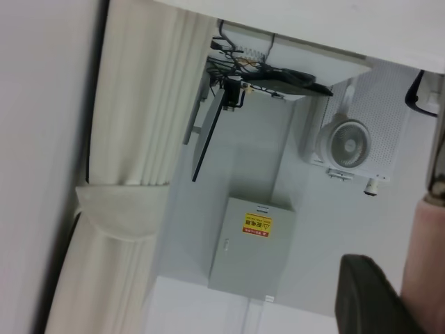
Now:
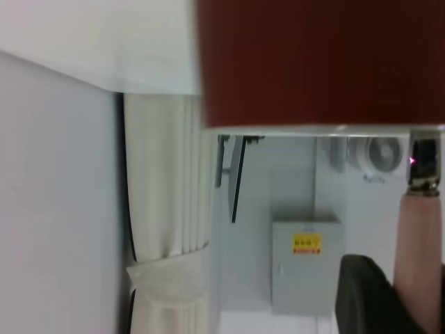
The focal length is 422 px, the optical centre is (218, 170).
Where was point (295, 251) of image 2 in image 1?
[244, 230]
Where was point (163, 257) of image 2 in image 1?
[118, 183]
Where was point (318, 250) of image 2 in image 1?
[266, 234]
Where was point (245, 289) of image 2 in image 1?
[188, 258]
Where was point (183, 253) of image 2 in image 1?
[142, 185]
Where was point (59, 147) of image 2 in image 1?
[28, 13]
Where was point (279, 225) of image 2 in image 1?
[234, 201]
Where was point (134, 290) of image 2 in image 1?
[79, 213]
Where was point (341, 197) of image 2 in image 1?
[300, 187]
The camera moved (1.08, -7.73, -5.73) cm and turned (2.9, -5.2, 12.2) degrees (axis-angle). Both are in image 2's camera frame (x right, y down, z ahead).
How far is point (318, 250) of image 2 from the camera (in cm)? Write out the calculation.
Match in image 1: (266, 234)
Lens distortion: small
Without the rotation = (266, 234) rotated by (-2.9, 5.2, -12.2) degrees = (321, 241)
Parallax in y = 241 - 250 = -9 px, too small to triangulate
Depth by eye ≈ 313.5 cm
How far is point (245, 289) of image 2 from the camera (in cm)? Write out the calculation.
Match in image 1: (188, 258)
Lens distortion: small
Without the rotation = (188, 258) rotated by (-2.9, 5.2, -12.2) degrees = (248, 281)
Parallax in y = 281 - 289 = -8 px, too small to triangulate
Depth by eye ≈ 329.9 cm
